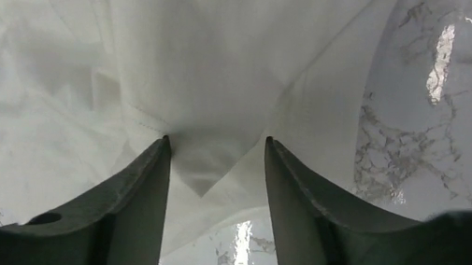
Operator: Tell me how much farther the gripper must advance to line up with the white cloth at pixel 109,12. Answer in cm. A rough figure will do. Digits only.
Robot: 6
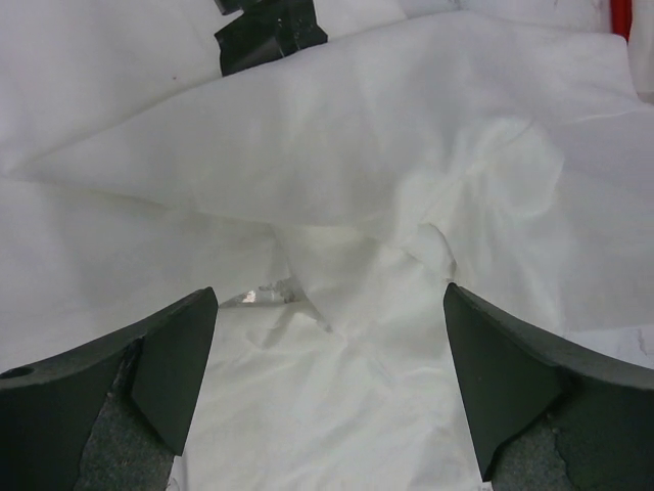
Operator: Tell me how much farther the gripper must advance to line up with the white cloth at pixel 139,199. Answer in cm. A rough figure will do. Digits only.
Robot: 5
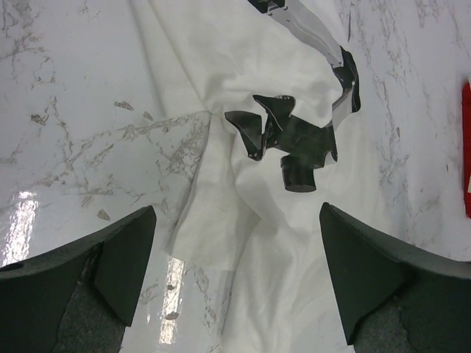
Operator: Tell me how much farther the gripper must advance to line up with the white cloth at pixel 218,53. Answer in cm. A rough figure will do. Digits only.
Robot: 19
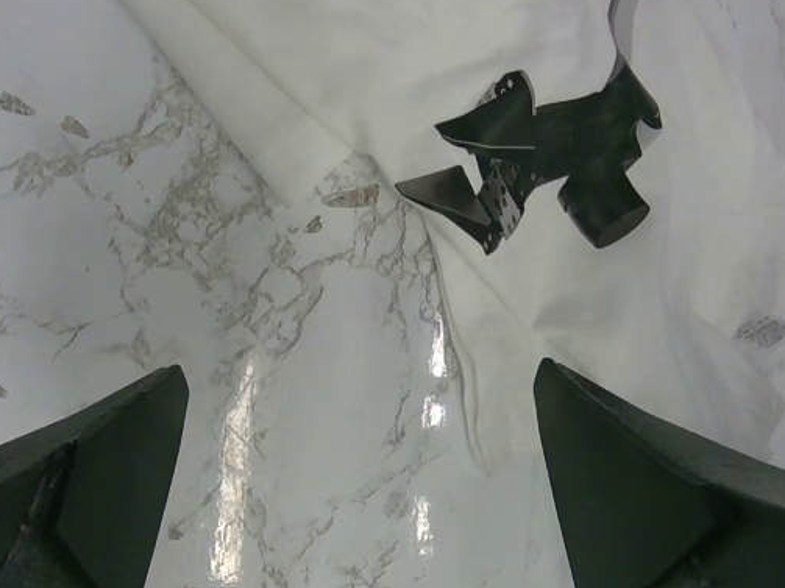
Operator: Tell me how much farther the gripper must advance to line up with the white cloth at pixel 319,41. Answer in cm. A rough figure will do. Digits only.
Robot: 16
